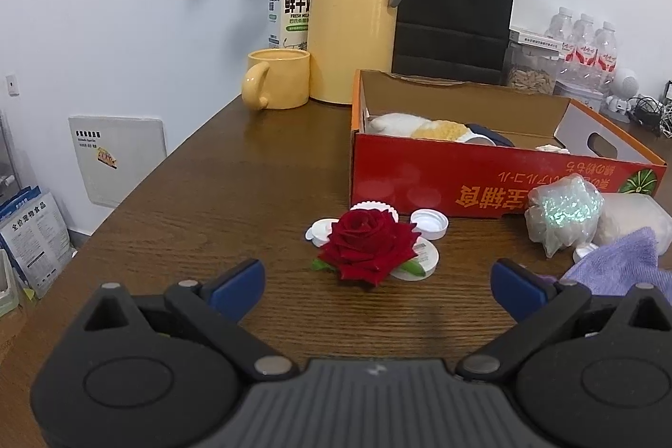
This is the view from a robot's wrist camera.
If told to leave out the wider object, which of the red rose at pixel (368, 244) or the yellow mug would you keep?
the red rose
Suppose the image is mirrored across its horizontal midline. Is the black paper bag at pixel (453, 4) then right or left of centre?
right
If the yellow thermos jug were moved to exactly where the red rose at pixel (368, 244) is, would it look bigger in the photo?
yes
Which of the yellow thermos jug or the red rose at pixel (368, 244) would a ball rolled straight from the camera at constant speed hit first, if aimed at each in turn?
the red rose
